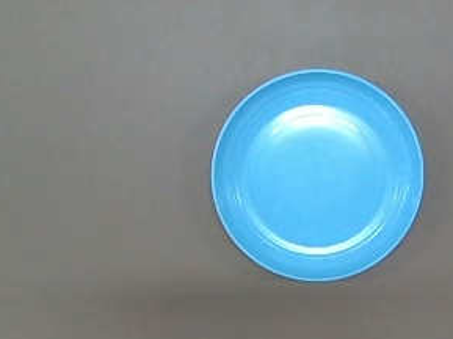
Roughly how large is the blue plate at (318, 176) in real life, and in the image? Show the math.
True size ≈ 19.8 cm
Edge pixels: (210, 175), (424, 175)
Size in the image = 424 − 210 = 214 px
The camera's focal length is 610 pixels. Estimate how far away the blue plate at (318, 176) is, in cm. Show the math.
Distance = focal length × true size / size in the image = 610 × 19.8 / 214 = 56.4 cm
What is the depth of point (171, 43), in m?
0.58
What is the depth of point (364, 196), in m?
0.58
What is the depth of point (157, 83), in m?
0.58
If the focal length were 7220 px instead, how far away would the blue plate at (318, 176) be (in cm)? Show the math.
Distance = focal length × true size / size in the image = 7220 × 19.8 / 214 = 668.0 cm
